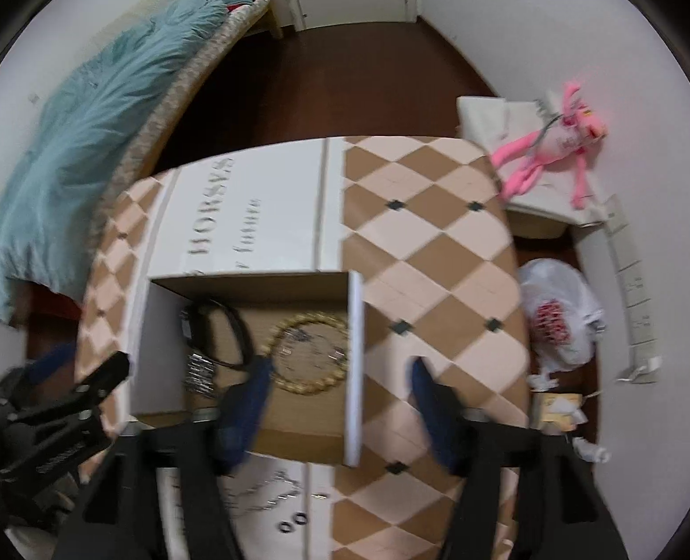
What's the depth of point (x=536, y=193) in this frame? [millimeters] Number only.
528

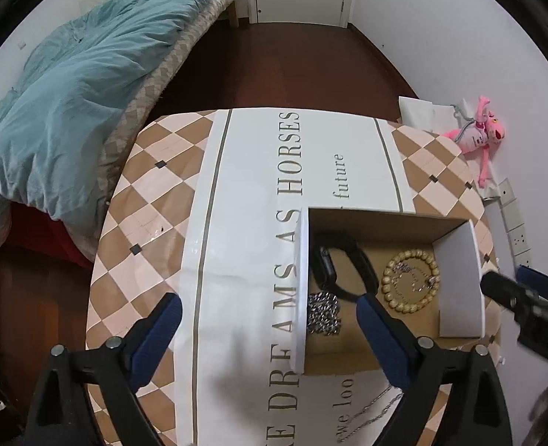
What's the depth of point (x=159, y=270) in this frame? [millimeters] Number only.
217

